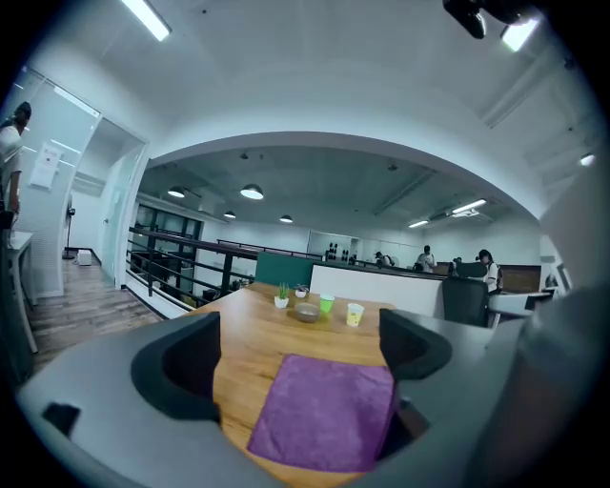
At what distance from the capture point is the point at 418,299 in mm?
885

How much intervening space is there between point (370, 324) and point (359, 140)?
1.481 m

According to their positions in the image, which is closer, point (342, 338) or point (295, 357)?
point (295, 357)

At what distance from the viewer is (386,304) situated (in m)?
0.870

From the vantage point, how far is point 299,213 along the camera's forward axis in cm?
539.4

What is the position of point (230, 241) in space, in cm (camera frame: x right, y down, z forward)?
(-306.5, -7.6, 558.5)

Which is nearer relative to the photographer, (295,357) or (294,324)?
(295,357)

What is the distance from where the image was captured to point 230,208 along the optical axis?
5353mm

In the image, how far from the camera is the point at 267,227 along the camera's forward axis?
18.107 feet

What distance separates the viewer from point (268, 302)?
2.280 feet

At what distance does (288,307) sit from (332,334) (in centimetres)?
26.8

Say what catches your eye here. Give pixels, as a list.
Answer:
- towel [328, 412]

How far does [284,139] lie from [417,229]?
6393 millimetres

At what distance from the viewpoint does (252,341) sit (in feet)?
1.216

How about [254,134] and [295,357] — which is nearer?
[295,357]

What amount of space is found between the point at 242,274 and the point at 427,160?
2.147m

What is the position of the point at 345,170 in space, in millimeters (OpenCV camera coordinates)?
(1067, -1880, 3353)

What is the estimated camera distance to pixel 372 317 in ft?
2.129
